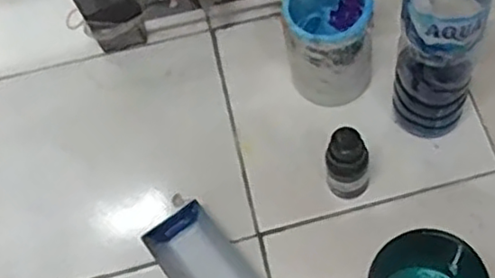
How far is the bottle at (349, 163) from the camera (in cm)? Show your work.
Edges: (347, 126), (346, 199)
True span ≈ 8.1 cm
Span in the image = √((347 - 346)² + (199 - 126)²) = 73 px
Focal length ≈ 670 px
Distance from the camera = focal length × true span / span in the image = 670 × 8.1 / 73 = 74.3 cm
